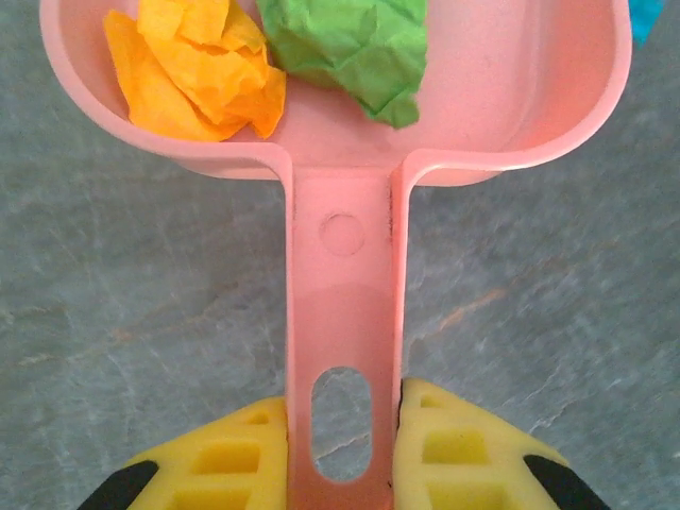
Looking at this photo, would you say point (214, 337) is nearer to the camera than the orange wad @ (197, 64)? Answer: No
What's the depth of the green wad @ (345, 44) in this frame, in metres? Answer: 0.114 m
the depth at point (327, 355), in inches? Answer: 3.5 in
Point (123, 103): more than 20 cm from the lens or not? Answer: No
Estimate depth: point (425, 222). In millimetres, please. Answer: 286 mm
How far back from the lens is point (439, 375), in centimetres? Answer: 25.6 cm
